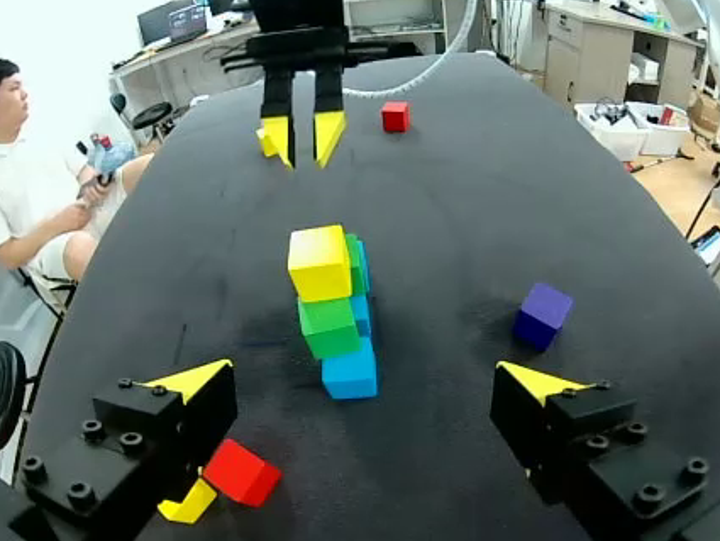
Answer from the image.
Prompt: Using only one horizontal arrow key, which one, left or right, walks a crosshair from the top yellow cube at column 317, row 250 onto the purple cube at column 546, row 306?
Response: right

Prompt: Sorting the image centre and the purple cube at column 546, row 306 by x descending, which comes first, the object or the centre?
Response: the object

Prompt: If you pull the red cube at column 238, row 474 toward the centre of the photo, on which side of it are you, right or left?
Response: right

